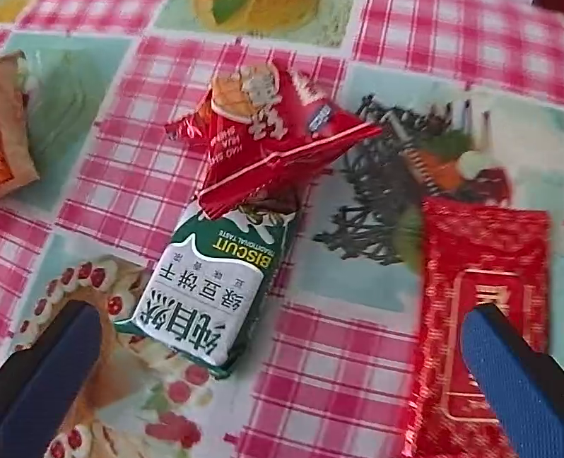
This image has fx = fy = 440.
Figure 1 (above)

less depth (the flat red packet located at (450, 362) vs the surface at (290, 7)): the flat red packet located at (450, 362)
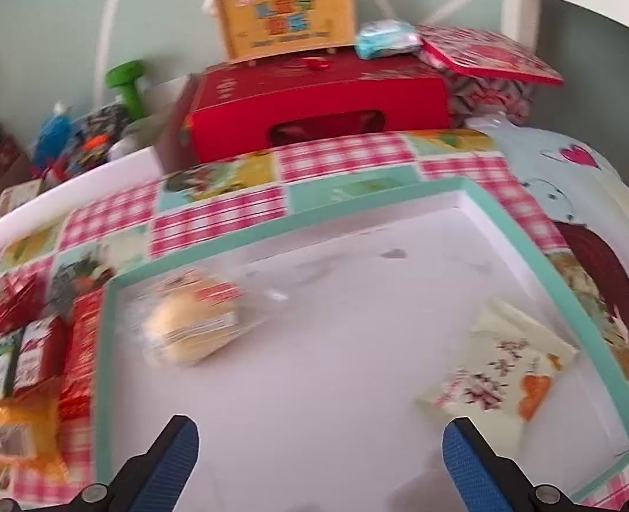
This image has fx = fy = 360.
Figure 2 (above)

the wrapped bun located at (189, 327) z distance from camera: 18 centimetres
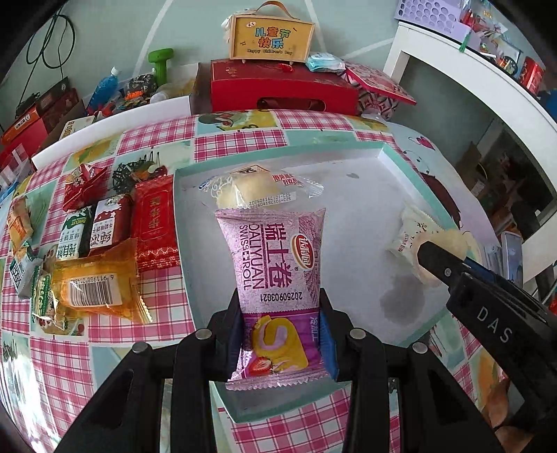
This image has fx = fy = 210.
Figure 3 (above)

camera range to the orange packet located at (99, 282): 12 centimetres
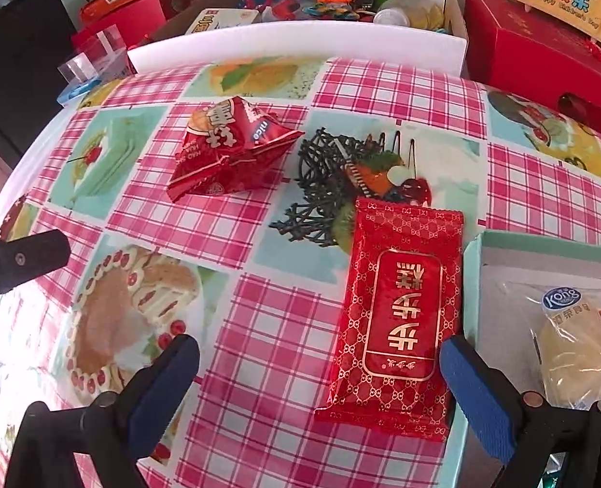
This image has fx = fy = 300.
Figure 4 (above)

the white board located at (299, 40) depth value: 24 centimetres
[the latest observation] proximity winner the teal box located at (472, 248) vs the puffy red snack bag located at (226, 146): the teal box
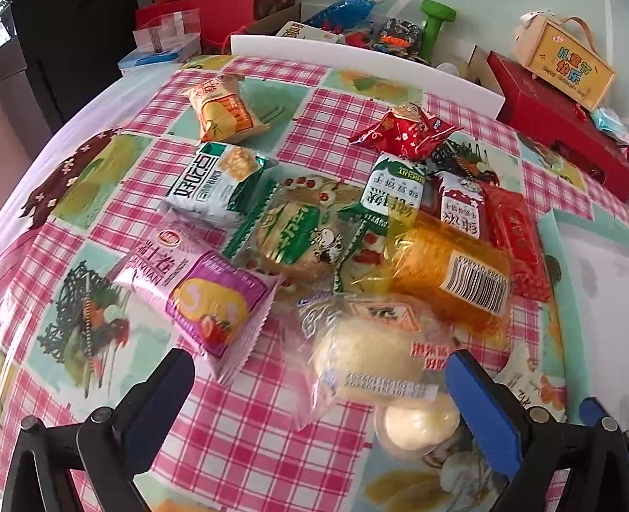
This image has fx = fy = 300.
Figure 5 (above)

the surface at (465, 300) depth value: 15 centimetres
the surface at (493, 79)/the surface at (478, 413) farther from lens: the surface at (493, 79)
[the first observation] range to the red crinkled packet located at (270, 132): 16 centimetres
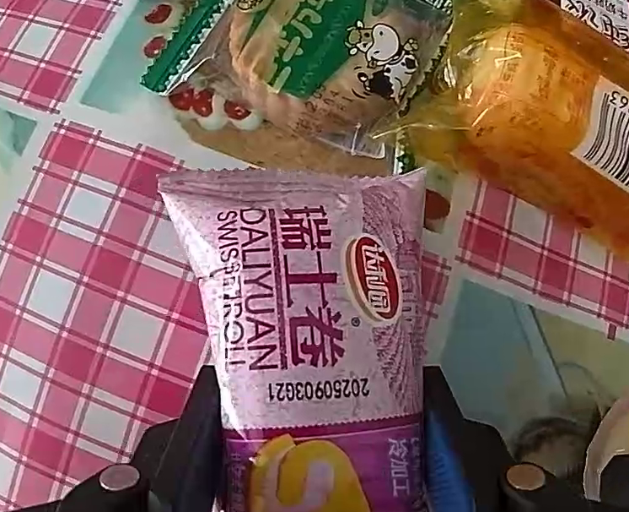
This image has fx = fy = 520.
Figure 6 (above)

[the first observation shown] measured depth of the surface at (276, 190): 17 centimetres
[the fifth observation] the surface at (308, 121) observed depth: 27 centimetres
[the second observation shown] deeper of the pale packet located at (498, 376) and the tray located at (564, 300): the tray
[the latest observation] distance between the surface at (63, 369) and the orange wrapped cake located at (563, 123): 14 centimetres
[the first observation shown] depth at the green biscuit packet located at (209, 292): 16 centimetres
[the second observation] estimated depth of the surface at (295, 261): 26 centimetres
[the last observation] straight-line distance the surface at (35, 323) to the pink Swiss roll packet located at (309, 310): 8 centimetres
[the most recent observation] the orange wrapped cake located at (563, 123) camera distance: 11 centimetres
